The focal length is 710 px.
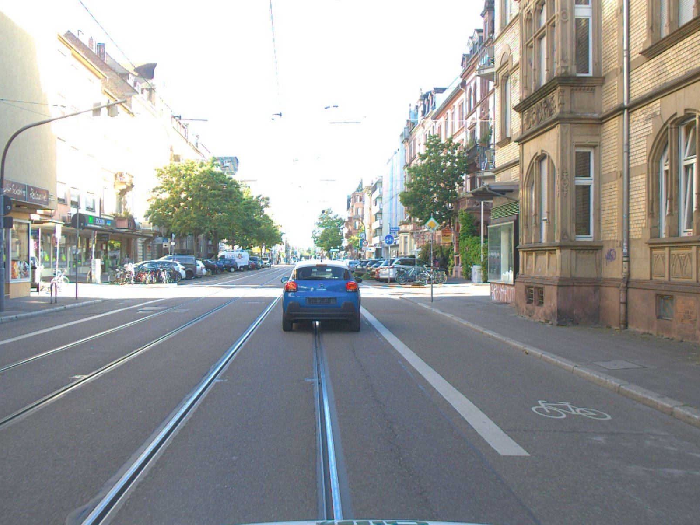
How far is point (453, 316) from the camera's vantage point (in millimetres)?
19358

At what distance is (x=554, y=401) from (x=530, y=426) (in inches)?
56.5

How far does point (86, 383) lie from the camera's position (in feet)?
28.8

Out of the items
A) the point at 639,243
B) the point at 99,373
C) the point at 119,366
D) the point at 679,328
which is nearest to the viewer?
the point at 99,373

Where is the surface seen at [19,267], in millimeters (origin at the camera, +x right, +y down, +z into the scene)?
(-12462, 193, 26425)

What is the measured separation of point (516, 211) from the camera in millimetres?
23638

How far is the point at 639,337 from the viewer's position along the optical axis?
13628 mm

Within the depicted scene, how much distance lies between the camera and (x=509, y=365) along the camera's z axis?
1072 cm

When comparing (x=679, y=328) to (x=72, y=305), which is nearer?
(x=679, y=328)

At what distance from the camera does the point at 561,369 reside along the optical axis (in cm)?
1052

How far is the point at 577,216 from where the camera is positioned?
1670cm

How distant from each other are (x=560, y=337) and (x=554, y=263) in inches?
142

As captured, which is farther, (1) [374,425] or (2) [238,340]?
(2) [238,340]

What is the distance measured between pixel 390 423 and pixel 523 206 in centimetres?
1377

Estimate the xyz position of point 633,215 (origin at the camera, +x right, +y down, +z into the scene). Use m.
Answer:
(6.09, -0.97, 15.31)

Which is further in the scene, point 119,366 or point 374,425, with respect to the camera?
point 119,366

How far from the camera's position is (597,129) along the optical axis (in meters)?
16.6

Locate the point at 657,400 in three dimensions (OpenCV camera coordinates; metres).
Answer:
(3.48, 1.49, 8.07)

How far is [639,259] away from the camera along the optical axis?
49.3 ft

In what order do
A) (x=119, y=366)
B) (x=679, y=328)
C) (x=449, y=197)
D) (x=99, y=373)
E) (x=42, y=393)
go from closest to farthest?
1. (x=42, y=393)
2. (x=99, y=373)
3. (x=119, y=366)
4. (x=679, y=328)
5. (x=449, y=197)

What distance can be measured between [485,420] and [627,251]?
32.0 ft

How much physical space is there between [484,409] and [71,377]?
5373 mm

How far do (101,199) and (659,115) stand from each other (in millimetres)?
50455
